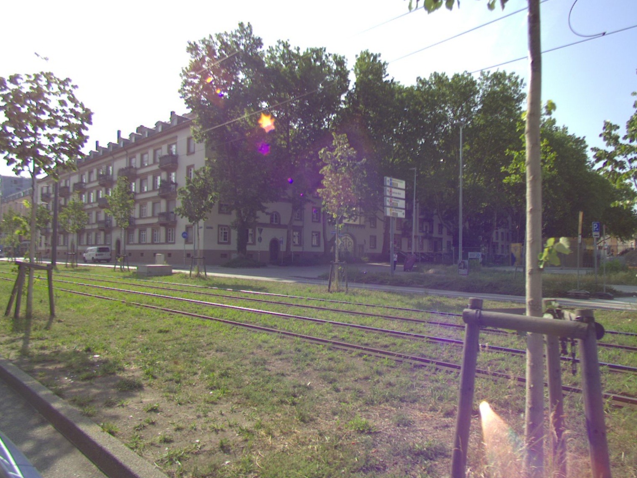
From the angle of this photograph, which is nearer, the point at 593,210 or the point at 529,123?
the point at 529,123

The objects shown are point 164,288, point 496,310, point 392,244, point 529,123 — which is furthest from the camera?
point 392,244

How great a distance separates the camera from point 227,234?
46.3 meters

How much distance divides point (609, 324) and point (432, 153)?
4311 cm

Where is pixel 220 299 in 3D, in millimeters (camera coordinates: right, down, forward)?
(-3027, 1834, 13221)

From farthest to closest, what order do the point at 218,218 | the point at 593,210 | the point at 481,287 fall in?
the point at 593,210
the point at 218,218
the point at 481,287

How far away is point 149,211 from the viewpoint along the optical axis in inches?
2076

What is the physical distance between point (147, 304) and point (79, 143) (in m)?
4.55

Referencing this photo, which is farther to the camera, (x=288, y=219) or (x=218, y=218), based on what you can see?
(x=288, y=219)

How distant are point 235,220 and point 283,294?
26254 mm

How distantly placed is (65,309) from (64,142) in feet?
13.3

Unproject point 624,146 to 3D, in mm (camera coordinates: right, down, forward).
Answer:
(7144, -2101, 9528)

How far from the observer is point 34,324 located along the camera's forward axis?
26.2 ft

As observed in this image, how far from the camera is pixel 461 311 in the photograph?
1055cm

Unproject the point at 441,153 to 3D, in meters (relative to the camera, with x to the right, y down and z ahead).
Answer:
(15.30, -10.34, 51.66)

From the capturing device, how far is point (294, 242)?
5580 centimetres

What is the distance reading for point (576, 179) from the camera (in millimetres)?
66904

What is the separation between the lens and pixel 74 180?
237 feet

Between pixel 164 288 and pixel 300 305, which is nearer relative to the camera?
pixel 300 305

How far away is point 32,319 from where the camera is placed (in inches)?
332

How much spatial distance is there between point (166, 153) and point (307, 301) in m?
43.0

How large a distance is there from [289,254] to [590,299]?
1252 inches

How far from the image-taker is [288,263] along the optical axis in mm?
43232
